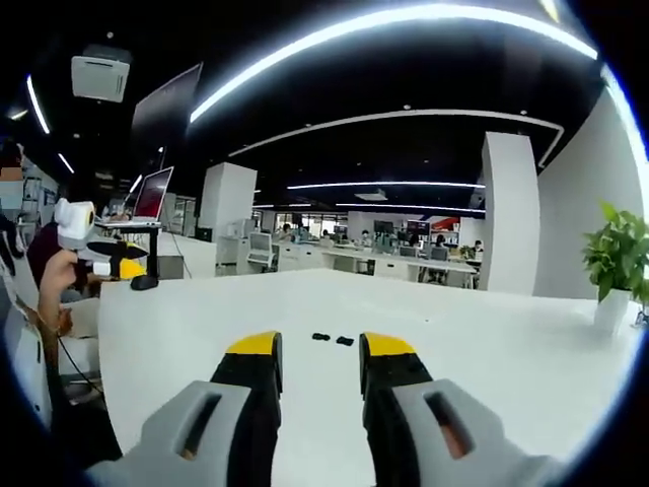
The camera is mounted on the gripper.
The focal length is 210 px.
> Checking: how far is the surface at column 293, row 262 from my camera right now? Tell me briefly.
The camera is 3.24 meters from the surface at column 293, row 262.
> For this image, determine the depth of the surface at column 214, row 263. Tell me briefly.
About 2.10 meters from the camera.
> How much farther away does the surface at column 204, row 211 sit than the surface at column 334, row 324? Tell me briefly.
The gap is 4.37 meters.
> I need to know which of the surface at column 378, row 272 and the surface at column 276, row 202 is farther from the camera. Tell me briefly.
The surface at column 276, row 202 is deeper.
